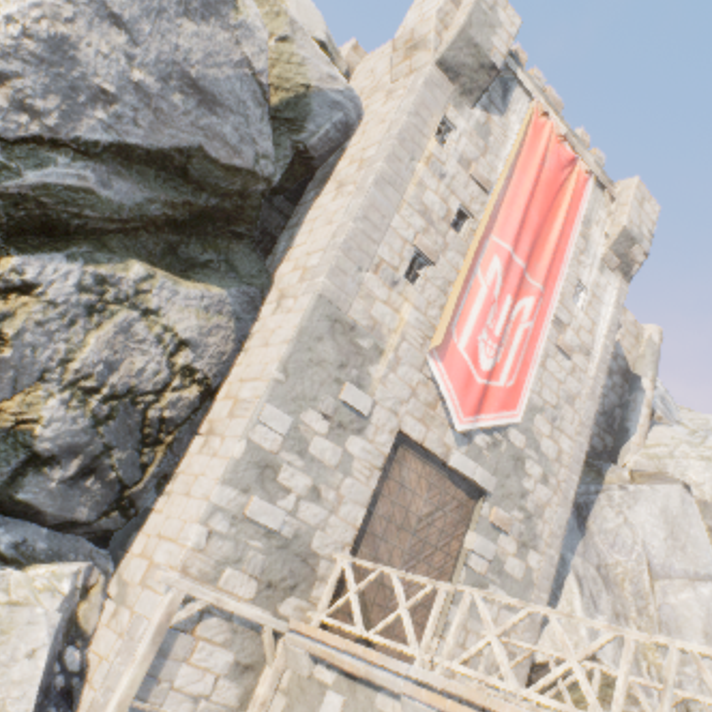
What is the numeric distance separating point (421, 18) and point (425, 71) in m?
1.79

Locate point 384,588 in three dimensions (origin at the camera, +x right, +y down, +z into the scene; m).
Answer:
(0.64, 4.51, 13.77)

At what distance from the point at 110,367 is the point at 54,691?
4.80m

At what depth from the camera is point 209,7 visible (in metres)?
12.4

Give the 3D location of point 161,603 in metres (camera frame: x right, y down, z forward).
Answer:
(-2.83, 3.66, 10.87)

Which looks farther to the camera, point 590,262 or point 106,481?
point 590,262

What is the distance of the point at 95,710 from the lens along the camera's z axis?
1058 centimetres

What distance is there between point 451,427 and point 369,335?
2.92 meters

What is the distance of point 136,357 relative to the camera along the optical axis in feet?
39.8

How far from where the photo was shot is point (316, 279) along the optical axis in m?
13.3

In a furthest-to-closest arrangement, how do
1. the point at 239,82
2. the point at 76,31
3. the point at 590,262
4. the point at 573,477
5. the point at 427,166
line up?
the point at 590,262 > the point at 573,477 > the point at 427,166 > the point at 239,82 > the point at 76,31

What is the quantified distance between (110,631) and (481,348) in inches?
348

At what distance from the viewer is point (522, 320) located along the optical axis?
1637cm

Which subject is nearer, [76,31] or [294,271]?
[76,31]

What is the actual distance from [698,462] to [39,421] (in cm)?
2132

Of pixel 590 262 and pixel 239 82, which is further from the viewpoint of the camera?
pixel 590 262

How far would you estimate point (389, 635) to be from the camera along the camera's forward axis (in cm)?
1378

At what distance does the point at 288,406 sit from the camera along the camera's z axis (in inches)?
491

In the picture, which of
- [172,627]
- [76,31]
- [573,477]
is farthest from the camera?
[573,477]

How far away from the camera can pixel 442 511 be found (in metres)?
14.8

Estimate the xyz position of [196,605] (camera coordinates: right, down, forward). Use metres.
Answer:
(-2.38, 3.79, 11.10)

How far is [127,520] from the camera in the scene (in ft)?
40.9

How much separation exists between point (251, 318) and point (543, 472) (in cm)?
802
